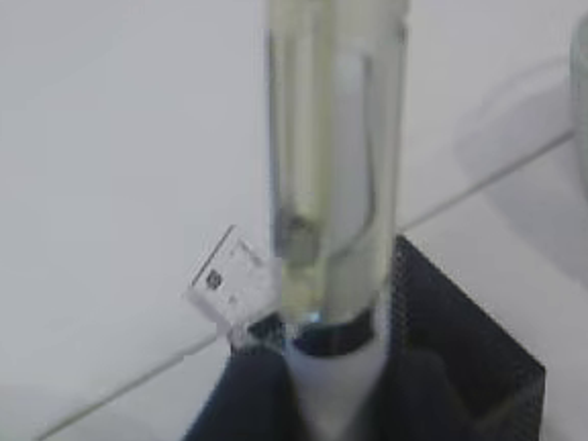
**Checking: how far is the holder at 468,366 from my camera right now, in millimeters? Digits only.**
336

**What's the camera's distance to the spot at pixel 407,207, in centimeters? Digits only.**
50.4

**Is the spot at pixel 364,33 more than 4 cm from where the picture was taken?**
yes

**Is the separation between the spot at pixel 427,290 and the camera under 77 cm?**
yes

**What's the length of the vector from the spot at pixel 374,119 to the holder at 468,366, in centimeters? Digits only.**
25.2

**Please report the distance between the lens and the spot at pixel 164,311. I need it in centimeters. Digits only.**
47.2

